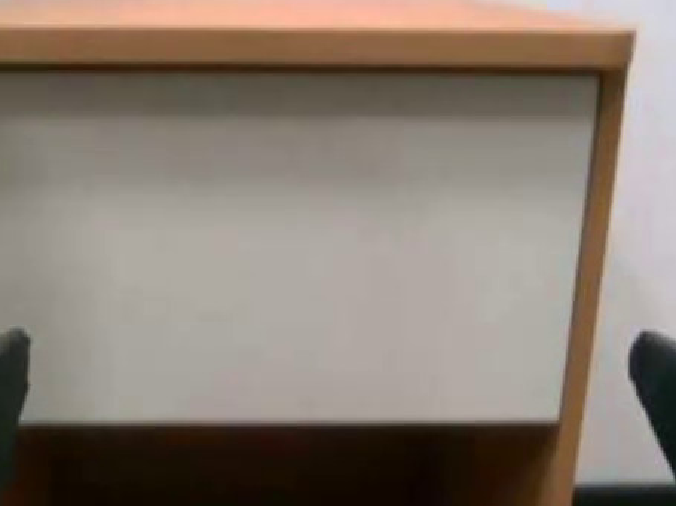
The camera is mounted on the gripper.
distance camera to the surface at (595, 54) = 0.343 metres
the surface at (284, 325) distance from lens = 0.369 metres
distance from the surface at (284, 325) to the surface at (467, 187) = 0.103 metres
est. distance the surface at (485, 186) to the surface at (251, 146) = 0.115 metres
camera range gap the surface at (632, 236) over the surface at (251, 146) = 0.381 metres
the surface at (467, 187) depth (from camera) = 0.366 metres
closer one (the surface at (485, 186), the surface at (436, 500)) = the surface at (485, 186)
